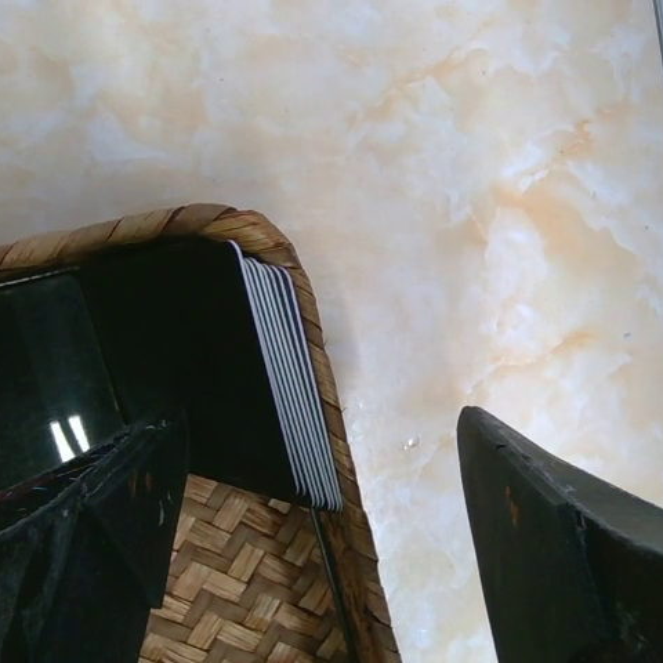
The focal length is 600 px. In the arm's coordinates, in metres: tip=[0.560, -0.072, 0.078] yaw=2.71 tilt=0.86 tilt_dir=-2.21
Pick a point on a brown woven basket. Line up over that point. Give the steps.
Brown woven basket: at (254, 597)
Where the gripper would land: (318, 417)
Gap right in the picture ≈ -0.009 m
Gap up in the picture ≈ -0.070 m
Picture right, in the arm's axes = (cos(yaw), sin(yaw)) = (cos(2.71), sin(2.71)) = (-0.908, 0.418)
Picture up, in the arm's axes = (-sin(yaw), cos(yaw)) = (-0.418, -0.908)
Move = gap right × picture right + gap up × picture up = -0.009 × (-0.908, 0.418) + (-0.070) × (-0.418, -0.908) = (0.037, 0.060) m
Goal = tip + move = (0.560, -0.072) + (0.037, 0.060) = (0.597, -0.012) m
Length of the move = √(0.037² + 0.060²) = 0.070 m
Lined up to begin with (within 0.02 m)? 0.070 ≥ 0.02, so no
